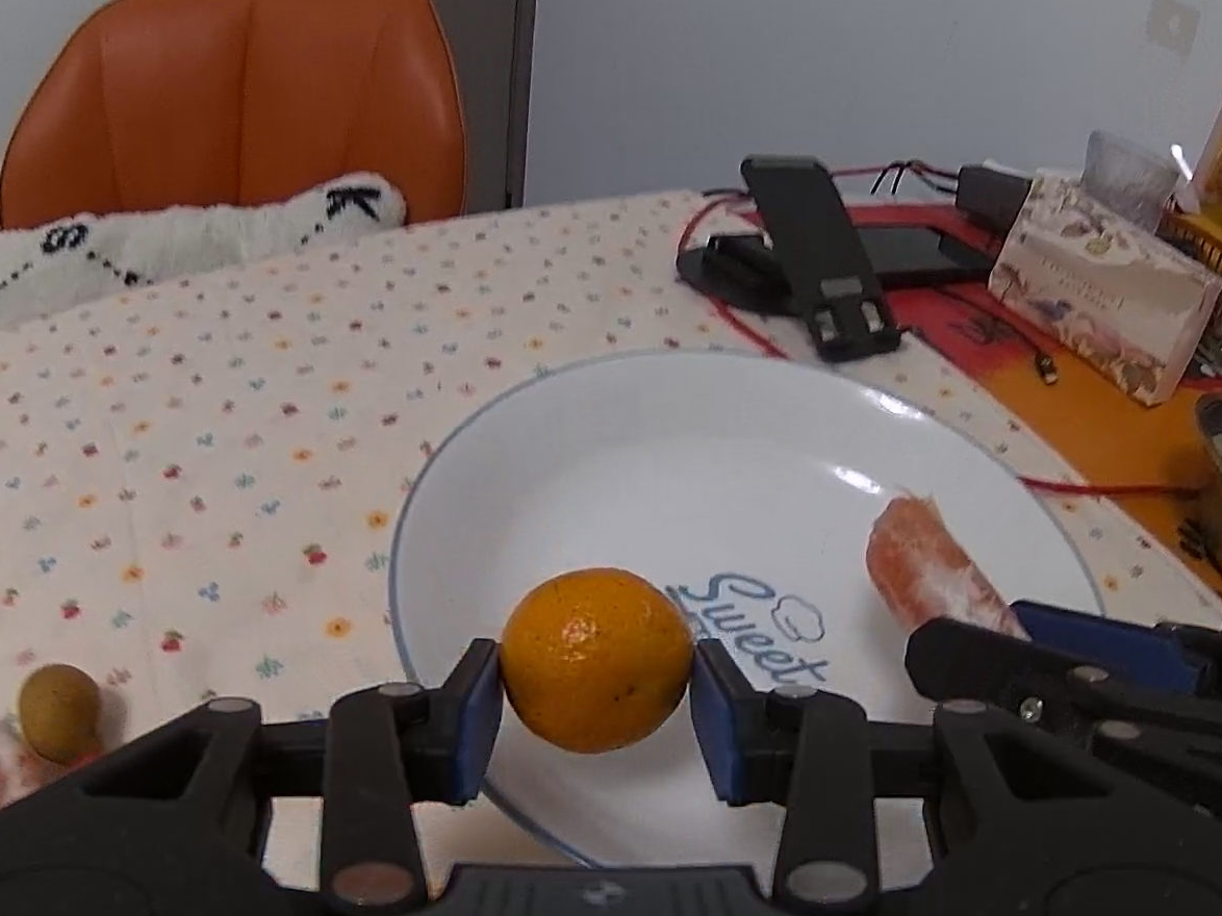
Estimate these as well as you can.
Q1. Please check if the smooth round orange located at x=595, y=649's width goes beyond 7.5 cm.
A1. no

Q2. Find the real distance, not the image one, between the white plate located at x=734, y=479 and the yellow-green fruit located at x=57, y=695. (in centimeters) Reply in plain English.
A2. Measured in 3D, the distance from the white plate located at x=734, y=479 to the yellow-green fruit located at x=57, y=695 is 22.5 cm.

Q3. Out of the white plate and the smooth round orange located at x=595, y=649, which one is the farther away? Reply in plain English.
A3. Ranking the white plate and the smooth round orange located at x=595, y=649 by depth, the farther comes out as the white plate.

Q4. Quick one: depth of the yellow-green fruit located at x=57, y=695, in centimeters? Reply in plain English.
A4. The range from the camera to the yellow-green fruit located at x=57, y=695 is 16.2 cm.

